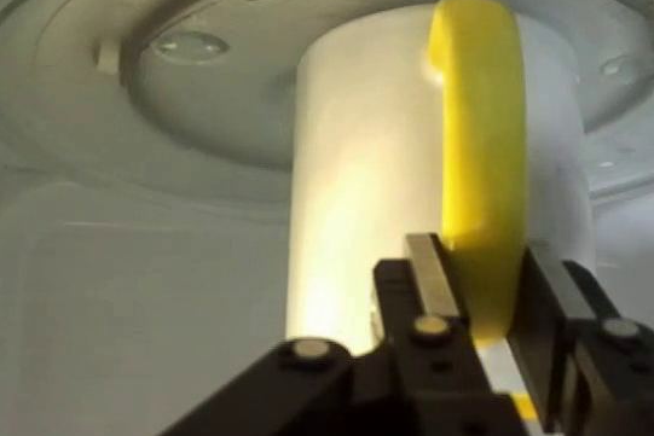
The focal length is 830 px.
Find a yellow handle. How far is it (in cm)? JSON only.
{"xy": [480, 141], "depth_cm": 16.0}
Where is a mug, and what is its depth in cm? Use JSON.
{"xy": [363, 180], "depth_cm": 18.9}
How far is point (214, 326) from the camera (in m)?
0.39
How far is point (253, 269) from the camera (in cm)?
40.4
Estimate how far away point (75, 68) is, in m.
0.25
